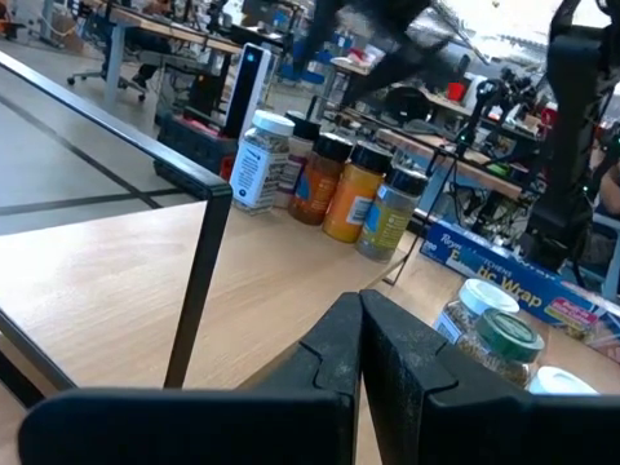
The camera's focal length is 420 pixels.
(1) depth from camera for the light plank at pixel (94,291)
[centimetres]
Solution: Roughly 27.2 cm from the viewpoint.
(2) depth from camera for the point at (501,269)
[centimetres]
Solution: Roughly 60.3 cm from the viewpoint.
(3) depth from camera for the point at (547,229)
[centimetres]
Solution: Roughly 62.0 cm from the viewpoint.
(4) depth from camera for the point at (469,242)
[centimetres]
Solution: Roughly 62.7 cm from the viewpoint.
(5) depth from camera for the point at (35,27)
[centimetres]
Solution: Roughly 411.9 cm from the viewpoint.
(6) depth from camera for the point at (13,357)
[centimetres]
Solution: Roughly 26.1 cm from the viewpoint.
